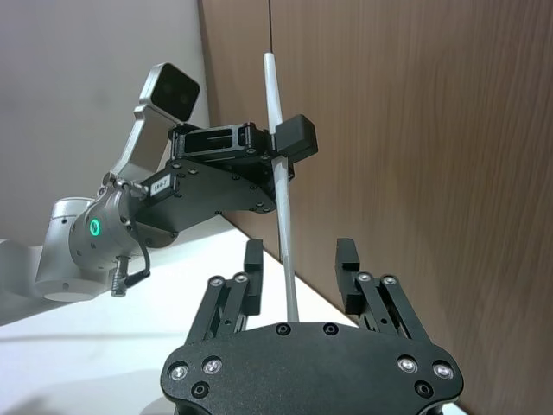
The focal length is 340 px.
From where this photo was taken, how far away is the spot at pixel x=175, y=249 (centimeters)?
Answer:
I'd say 79.3 centimeters.
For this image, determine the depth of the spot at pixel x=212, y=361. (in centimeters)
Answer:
10.8 centimeters.
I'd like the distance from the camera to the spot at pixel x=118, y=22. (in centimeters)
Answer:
About 74.0 centimeters.
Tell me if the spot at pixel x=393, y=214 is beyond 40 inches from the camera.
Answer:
No
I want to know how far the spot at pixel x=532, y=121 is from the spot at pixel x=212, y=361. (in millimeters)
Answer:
That's roughly 299 millimeters.
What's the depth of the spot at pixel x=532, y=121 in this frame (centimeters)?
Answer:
The depth is 26.8 centimeters.
